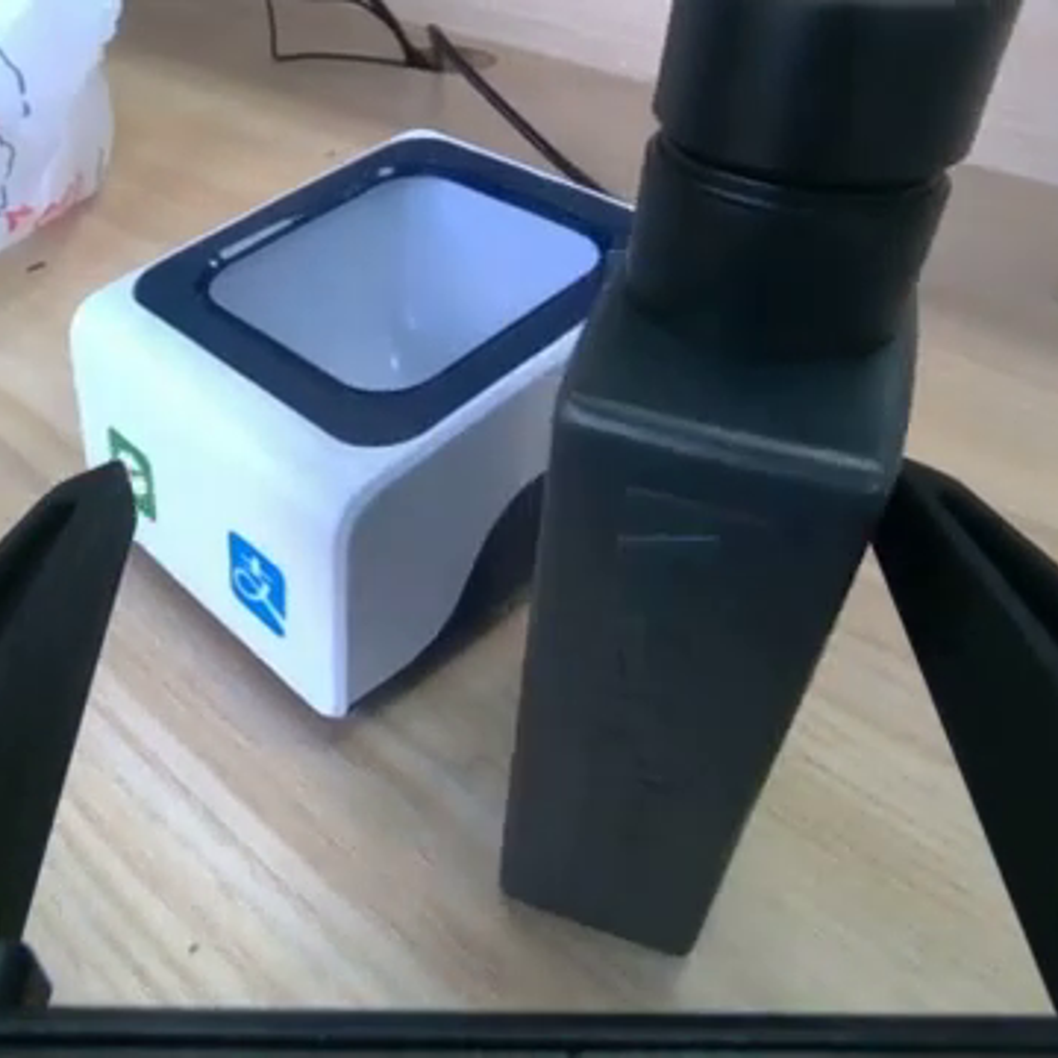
What's the white barcode scanner box's width (m)? Number only.
0.116
Is the white barcode scanner box farther from the camera than the dark pump bottle, or is it the other way around?
white barcode scanner box
